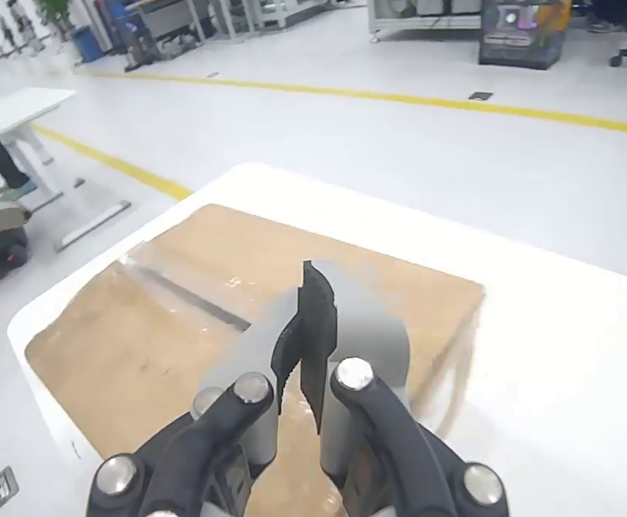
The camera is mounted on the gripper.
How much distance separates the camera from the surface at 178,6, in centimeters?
505.2 cm
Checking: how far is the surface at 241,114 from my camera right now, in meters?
2.876 m
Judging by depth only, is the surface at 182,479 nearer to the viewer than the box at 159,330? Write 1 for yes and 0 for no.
1
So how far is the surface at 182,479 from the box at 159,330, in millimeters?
248 mm
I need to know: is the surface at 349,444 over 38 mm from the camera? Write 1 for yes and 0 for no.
1
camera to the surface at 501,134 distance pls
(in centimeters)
192.3 cm
